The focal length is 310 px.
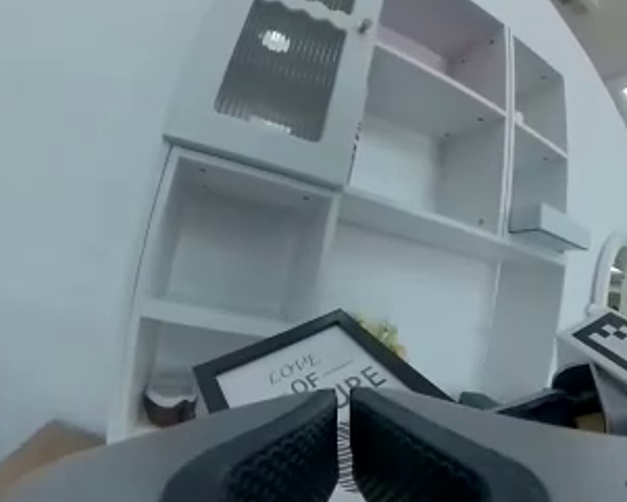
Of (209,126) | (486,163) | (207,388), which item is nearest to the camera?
(207,388)

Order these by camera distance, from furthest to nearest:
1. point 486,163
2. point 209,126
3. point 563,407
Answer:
point 486,163 > point 209,126 > point 563,407

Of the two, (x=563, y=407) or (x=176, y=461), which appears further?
(x=563, y=407)

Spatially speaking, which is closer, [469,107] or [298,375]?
[298,375]

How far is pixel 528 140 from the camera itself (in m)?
0.731

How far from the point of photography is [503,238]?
25.47 inches

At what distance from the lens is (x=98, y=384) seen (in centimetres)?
61.6

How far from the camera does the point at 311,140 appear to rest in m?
0.505

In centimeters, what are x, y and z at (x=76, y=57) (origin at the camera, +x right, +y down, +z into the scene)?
(-60.5, -47.9, 61.3)

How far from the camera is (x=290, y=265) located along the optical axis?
2.359ft

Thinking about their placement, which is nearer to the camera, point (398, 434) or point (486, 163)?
point (398, 434)

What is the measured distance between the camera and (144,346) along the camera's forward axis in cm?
50.0

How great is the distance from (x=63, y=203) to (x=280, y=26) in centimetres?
59.9

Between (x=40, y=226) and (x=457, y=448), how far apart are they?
848 mm

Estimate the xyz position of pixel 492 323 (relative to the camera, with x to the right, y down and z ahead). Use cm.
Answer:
(58.9, 24.6, 93.6)

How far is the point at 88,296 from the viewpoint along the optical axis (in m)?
0.623

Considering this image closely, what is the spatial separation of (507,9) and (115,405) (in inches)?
75.94

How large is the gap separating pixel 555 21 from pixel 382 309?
6.215ft

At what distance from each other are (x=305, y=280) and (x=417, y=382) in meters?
0.365

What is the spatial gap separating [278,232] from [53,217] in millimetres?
526

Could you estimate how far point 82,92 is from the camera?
0.622 m

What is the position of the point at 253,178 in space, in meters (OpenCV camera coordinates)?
(-0.100, -0.120, 0.506)

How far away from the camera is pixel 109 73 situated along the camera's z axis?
0.640m
